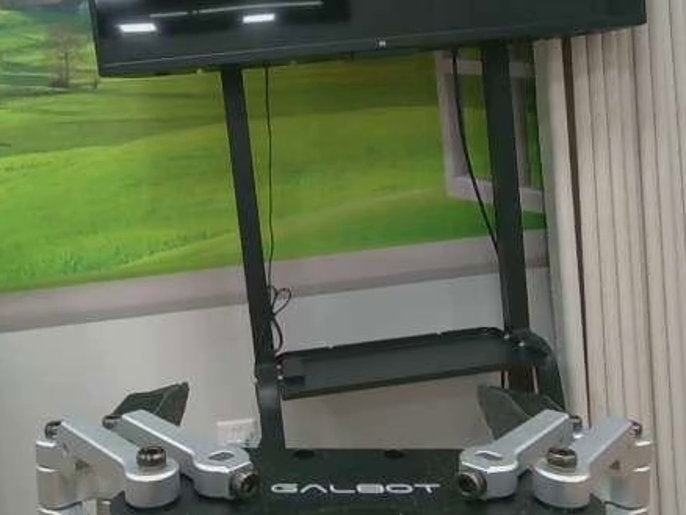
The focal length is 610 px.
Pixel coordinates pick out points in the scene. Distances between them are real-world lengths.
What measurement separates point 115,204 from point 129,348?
1.033ft

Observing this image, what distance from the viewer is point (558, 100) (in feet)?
3.999

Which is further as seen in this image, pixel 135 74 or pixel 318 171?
pixel 318 171

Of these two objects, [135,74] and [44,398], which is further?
[44,398]

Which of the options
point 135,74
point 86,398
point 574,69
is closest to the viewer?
point 135,74

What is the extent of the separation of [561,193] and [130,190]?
2.896 ft

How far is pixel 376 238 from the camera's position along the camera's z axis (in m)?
1.343

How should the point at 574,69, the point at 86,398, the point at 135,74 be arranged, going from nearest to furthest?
the point at 135,74, the point at 574,69, the point at 86,398

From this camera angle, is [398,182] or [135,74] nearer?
[135,74]

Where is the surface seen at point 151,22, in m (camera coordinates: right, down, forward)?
(-0.319, -0.391, 0.994)

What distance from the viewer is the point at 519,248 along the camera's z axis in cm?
125.4

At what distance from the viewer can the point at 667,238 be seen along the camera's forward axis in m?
1.256

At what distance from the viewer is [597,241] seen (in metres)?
1.244

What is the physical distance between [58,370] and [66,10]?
0.766m

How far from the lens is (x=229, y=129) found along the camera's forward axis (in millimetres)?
1155

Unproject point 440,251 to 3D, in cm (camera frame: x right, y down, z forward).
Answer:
(21.2, -1.4, 136.2)

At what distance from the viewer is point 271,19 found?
102.3cm

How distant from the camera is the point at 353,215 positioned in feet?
4.372

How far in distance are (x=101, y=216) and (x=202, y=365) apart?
39.0cm

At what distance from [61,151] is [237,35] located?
1.641ft

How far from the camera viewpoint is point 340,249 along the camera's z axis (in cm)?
133.8

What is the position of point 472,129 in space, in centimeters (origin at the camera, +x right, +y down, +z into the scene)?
(27.6, -27.7, 134.1)

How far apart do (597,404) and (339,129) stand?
774mm
